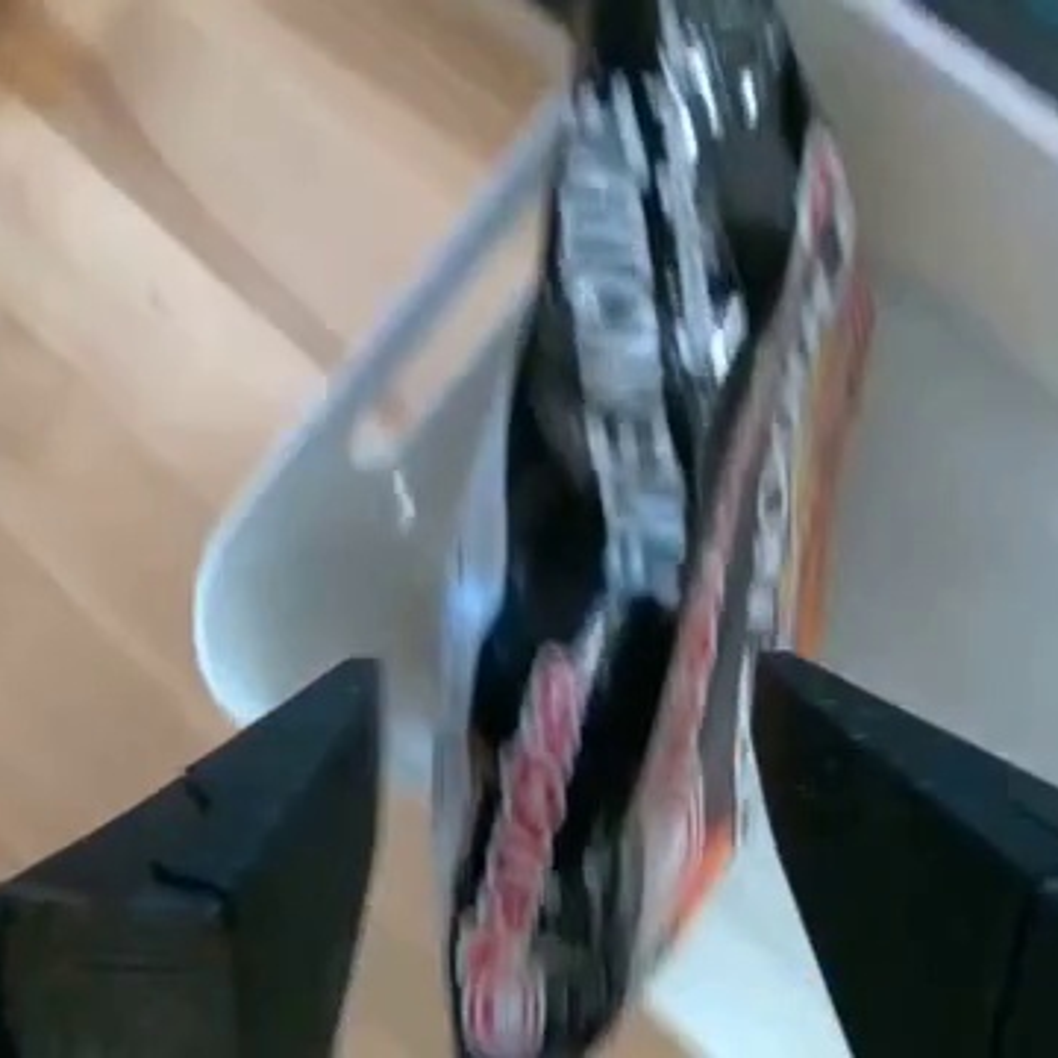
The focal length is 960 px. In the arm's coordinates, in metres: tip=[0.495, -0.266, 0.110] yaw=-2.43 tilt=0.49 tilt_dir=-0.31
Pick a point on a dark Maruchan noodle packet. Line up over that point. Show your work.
Dark Maruchan noodle packet: at (659, 501)
Going straight down, the gripper lands at: (577, 693)
Offset right in the picture ≈ 0.010 m
Offset up in the picture ≈ 0.022 m
Picture right, in the arm's axes = (cos(yaw), sin(yaw)) = (cos(-2.43), sin(-2.43)) = (-0.757, -0.653)
Picture up, in the arm's axes = (-sin(yaw), cos(yaw)) = (0.653, -0.757)
Move = offset right × picture right + offset up × picture up = 0.010 × (-0.757, -0.653) + 0.022 × (0.653, -0.757) = (0.007, -0.023) m
Target = tip + move = (0.495, -0.266) + (0.007, -0.023) = (0.502, -0.289) m
Length of the move = √(0.007² + (-0.023)²) = 0.024 m
Lined up already (within 0.02 m)? 0.024 ≥ 0.02, so no
